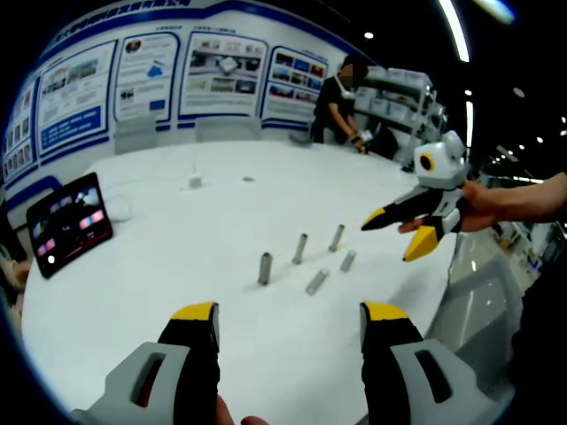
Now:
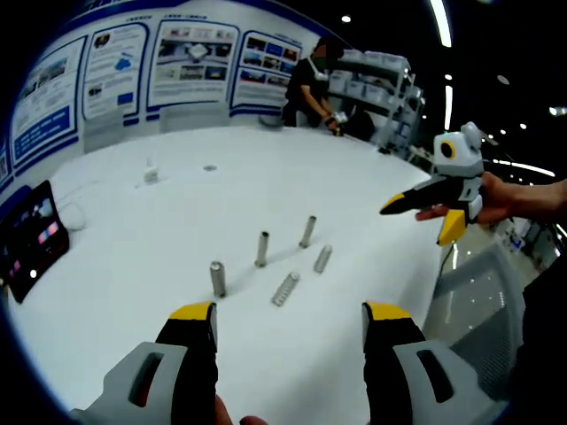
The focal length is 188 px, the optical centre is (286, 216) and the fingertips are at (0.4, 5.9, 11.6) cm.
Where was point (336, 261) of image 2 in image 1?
[359, 263]
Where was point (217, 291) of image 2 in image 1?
[261, 279]
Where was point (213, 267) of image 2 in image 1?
[264, 257]
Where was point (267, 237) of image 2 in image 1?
[306, 238]
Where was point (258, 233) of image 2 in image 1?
[298, 235]
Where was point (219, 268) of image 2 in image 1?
[268, 259]
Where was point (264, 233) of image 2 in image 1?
[304, 235]
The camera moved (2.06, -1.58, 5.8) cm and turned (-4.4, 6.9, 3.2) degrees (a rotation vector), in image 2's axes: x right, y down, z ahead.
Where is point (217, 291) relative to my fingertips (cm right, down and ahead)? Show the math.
Same point in image 1: (261, 279)
Lens distortion: too large to triangulate
Depth by eye ~ 19.8 cm
Right of the camera ~ -8.1 cm
Down from the camera ~ 8.8 cm
Offset = (right, down, depth) - fingertips = (-8.1, 8.8, 19.8) - (0.4, 5.9, 11.6) = (-8.5, 2.9, 8.2) cm
Is that point where the fingertips would close? no
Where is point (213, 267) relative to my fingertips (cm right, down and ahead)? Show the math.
Same point in image 1: (264, 257)
Lens distortion: too large to triangulate
Depth by eye ~ 17.6 cm
Right of the camera ~ -7.4 cm
Down from the camera ~ 5.2 cm
Offset = (right, down, depth) - fingertips = (-7.4, 5.2, 17.6) - (0.4, 5.9, 11.6) = (-7.8, -0.7, 6.0) cm
Is that point where the fingertips would close? no
